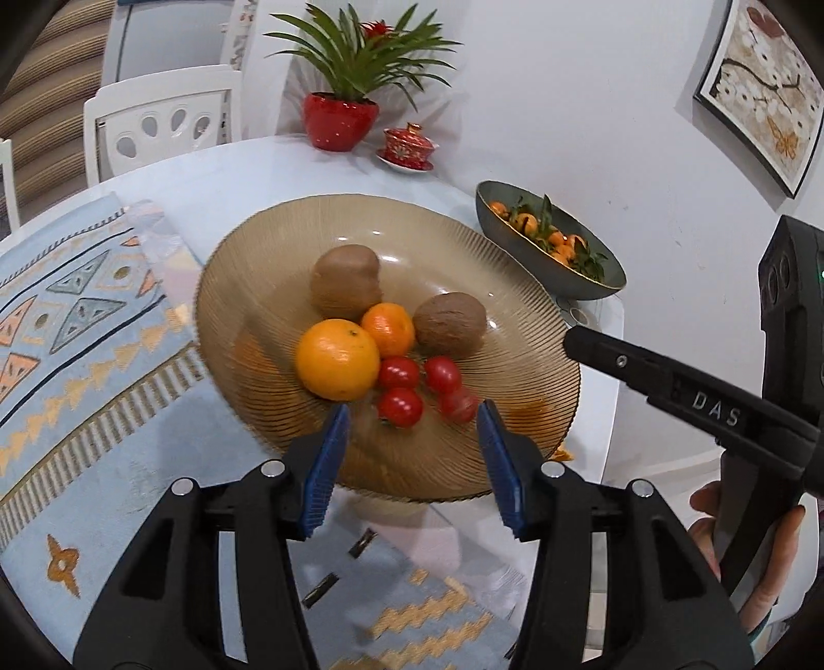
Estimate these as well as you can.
Ignore everything else; how wide is the tomato at x=399, y=405?
(a) 2 cm (b) 3 cm (c) 6 cm (d) 1 cm
b
What depth does the camera see the tomato at x=399, y=405 at?
(a) 11 cm (b) 6 cm (c) 20 cm (d) 3 cm
c
Estimate depth: the amber bowl at x=253, y=315.
(a) 5 cm (b) 21 cm (c) 2 cm (d) 10 cm
b
